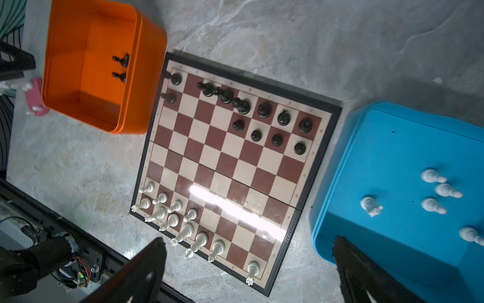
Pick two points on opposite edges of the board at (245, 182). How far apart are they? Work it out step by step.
Actual size ≈ 28.4 cm
Edges: (144, 148), (305, 202)
Apparent size = √((305 − 144)² + (202 − 148)²) = 170 px
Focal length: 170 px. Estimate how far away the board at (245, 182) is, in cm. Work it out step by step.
Depth = focal length × actual size ÷ apparent size = 170 × 28.4 ÷ 170 = 28.4 cm
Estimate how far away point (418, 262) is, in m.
0.23
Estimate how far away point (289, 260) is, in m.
0.27
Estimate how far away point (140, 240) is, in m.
0.34
